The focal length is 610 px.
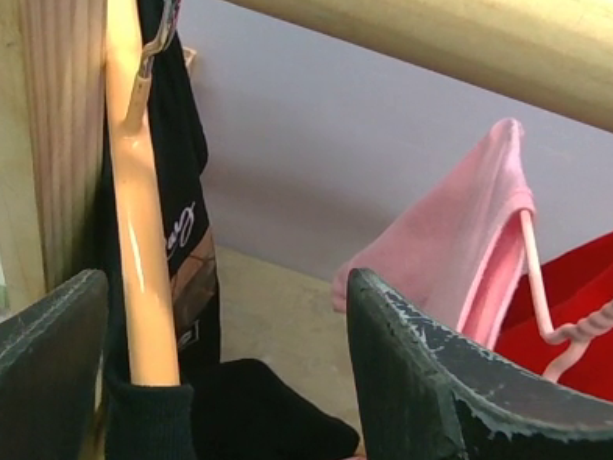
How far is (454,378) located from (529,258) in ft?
0.559

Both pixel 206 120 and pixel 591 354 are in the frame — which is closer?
pixel 591 354

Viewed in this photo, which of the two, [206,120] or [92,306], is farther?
[206,120]

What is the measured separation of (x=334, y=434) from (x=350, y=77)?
1.122 ft

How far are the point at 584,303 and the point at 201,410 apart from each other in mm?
335

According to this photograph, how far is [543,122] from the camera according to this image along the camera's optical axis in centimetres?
54.5

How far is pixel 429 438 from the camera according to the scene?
0.284 ft

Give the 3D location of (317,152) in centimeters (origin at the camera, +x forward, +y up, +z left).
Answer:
(61.6, 8.0, -1.0)

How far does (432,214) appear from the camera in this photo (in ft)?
1.440

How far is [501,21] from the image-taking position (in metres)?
0.113

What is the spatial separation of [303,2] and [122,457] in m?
0.114

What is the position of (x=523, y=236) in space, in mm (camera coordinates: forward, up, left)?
(264, -2, -91)

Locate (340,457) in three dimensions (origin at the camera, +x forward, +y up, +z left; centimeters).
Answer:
(60.3, -21.7, -3.2)

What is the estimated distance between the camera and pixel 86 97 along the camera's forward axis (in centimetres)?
17.5

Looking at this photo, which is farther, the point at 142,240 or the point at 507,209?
the point at 507,209

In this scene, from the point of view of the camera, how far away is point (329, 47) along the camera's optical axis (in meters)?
0.523

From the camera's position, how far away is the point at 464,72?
0.396 ft

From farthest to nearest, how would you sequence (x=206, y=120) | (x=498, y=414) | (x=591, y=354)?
1. (x=206, y=120)
2. (x=591, y=354)
3. (x=498, y=414)

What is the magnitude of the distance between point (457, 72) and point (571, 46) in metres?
0.021

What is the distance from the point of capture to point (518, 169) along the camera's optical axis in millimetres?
306

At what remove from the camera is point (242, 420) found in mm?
580

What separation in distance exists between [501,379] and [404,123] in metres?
0.504

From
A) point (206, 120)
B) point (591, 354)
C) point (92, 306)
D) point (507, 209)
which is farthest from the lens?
point (206, 120)
